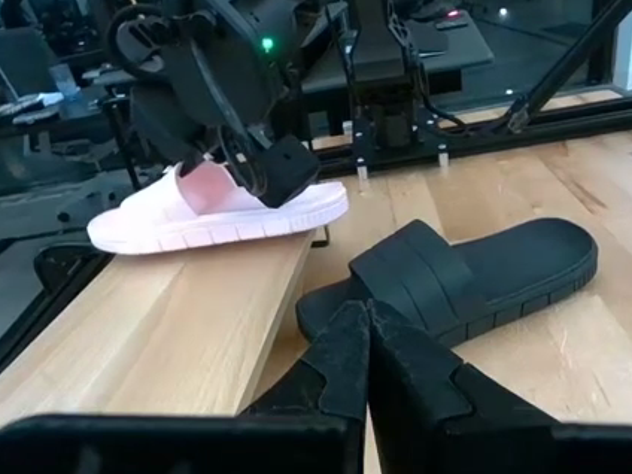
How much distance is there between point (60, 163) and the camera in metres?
3.246

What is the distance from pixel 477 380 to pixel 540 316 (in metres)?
0.327

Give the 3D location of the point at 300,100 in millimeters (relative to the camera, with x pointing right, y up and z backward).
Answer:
(-30, 258, -914)

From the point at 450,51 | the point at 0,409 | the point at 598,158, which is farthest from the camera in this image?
the point at 450,51

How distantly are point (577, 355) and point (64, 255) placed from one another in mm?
515

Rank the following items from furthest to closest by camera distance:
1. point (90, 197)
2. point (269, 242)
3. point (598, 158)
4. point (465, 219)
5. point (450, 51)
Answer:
1. point (90, 197)
2. point (450, 51)
3. point (598, 158)
4. point (465, 219)
5. point (269, 242)

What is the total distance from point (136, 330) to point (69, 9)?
136.72 inches

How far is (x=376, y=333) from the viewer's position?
86mm

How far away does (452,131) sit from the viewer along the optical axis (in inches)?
26.04

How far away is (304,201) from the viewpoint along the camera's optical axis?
1.382ft

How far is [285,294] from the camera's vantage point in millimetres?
375

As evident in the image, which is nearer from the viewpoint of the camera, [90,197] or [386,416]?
[386,416]

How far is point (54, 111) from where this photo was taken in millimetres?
1965

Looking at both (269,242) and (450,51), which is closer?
(269,242)

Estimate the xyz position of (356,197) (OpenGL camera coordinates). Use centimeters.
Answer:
(5.1, 4.9, -59.7)

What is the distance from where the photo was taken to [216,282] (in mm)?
403

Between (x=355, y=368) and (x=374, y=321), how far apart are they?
0.021m

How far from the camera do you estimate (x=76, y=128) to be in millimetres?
1911

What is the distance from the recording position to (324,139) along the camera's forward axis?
778 mm

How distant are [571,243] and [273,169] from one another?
24.1cm

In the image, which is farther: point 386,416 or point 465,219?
point 465,219

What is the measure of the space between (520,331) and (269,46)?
0.857 feet

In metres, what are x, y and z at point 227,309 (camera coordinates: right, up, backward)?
(-0.067, -0.055, -0.366)
